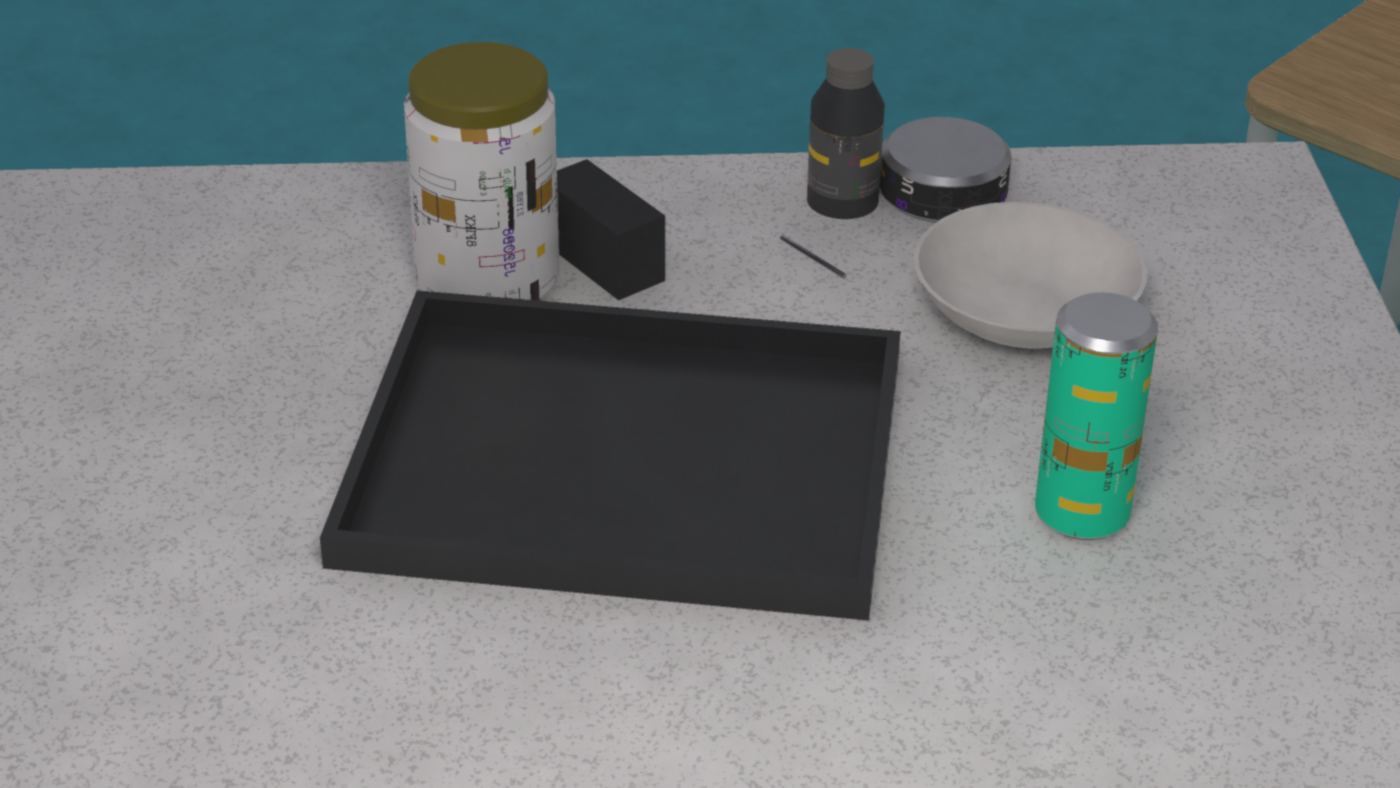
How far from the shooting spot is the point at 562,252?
62.67 inches

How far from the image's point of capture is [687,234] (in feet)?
5.31

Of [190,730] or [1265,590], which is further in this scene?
[1265,590]

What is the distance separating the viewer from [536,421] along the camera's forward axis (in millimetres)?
1453

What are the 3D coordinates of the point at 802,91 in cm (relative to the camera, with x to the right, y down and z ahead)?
(13.4, -39.5, 327.6)

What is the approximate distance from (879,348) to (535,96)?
25.3 cm

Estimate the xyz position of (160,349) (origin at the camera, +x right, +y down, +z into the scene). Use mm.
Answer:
(-325, -27, 1511)

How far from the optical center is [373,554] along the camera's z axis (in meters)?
1.34

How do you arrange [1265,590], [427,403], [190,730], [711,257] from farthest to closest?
[711,257]
[427,403]
[1265,590]
[190,730]

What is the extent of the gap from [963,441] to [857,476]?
0.07 metres

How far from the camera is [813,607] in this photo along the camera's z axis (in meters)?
1.32

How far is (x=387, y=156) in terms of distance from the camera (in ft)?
10.28

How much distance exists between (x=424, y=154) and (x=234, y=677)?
35.6 cm

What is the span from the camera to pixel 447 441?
1.44 metres

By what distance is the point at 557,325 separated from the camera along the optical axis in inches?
59.77

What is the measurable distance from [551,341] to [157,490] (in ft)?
0.84

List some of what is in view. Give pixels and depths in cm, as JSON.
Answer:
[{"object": "jar", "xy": [483, 172], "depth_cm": 147.4}]

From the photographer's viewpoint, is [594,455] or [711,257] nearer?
[594,455]
